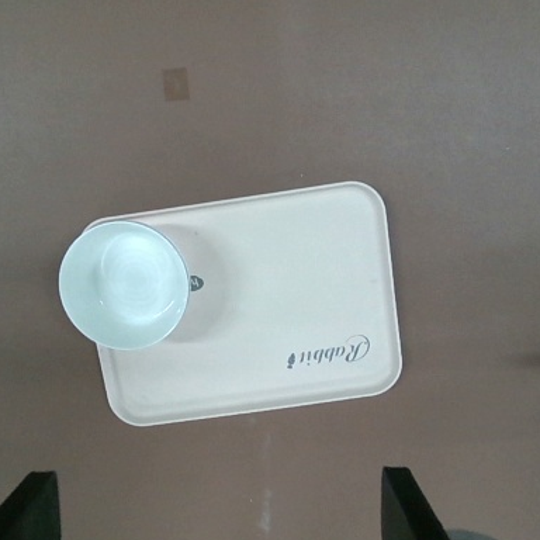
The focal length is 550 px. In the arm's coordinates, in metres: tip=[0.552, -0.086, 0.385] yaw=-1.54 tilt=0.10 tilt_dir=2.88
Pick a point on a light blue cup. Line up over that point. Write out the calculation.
Light blue cup: pixel (123, 273)
Where the gripper would land: (258, 262)
Offset right in the image ≈ -0.132 m
Offset up in the image ≈ -0.006 m
Image right, in the arm's axes = (cos(yaw), sin(yaw)) = (cos(-1.54), sin(-1.54)) = (0.031, -1.000)
Image up, in the arm's axes = (-sin(yaw), cos(yaw)) = (1.000, 0.031)
Move = offset right × image right + offset up × image up = -0.132 × (0.031, -1.000) + (-0.006) × (1.000, 0.031) = (-0.010, 0.132) m
Goal = tip + move = (0.552, -0.086) + (-0.010, 0.132) = (0.542, 0.046) m
Distance to move = √((-0.010)² + 0.132²) = 0.132 m
Lined up already (within 0.02 m)? 0.132 ≥ 0.02, so no
